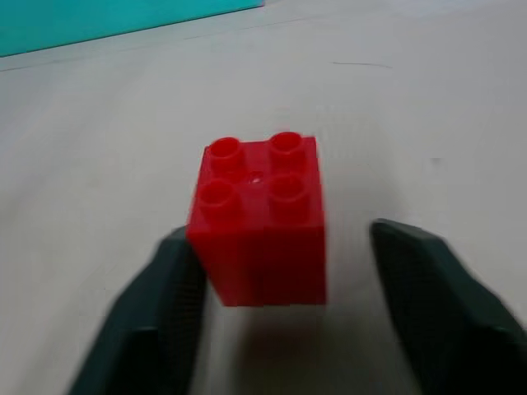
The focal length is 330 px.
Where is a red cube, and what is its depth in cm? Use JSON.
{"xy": [257, 234], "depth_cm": 6.8}
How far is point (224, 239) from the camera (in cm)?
7.1
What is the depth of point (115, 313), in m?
0.063
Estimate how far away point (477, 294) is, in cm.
6.3
